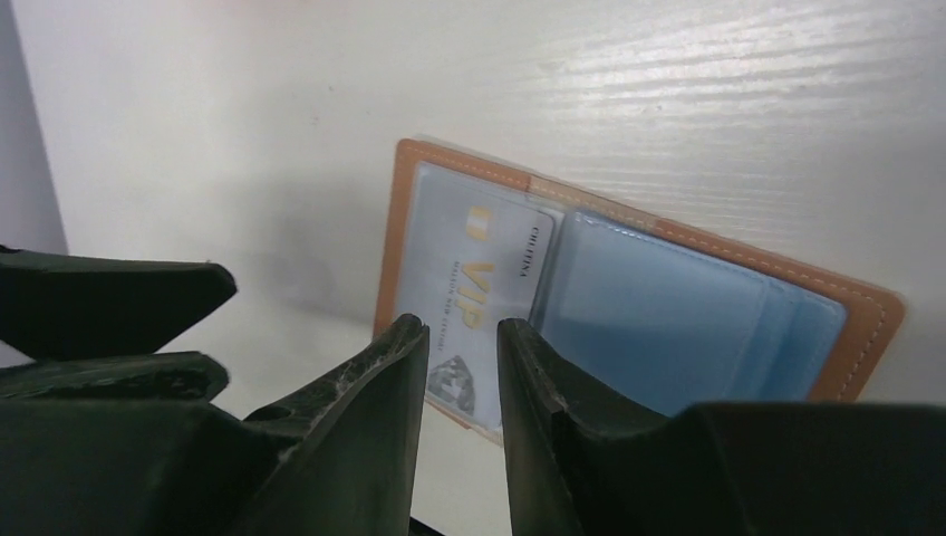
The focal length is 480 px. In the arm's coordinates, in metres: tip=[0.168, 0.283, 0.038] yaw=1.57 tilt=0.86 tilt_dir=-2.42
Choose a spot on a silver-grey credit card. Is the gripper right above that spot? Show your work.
Silver-grey credit card: at (481, 231)
Spot straight below the gripper: (508, 302)
Error right in the image ~ -0.013 m
Error up in the image ~ 0.024 m
Image right, in the arm's axes = (cos(yaw), sin(yaw)) = (cos(1.57), sin(1.57)) = (0.001, 1.000)
Image up, in the arm's axes = (-sin(yaw), cos(yaw)) = (-1.000, 0.001)
Move = error right * image right + error up * image up = -0.013 * (0.001, 1.000) + 0.024 * (-1.000, 0.001) = (-0.024, -0.013) m
Target = tip + move = (0.168, 0.283) + (-0.024, -0.013) = (0.144, 0.270) m
Length of the move = sqrt((-0.024)**2 + (-0.013)**2) = 0.027 m
Lined up (within 0.02 m)? 0.027 >= 0.02, so no
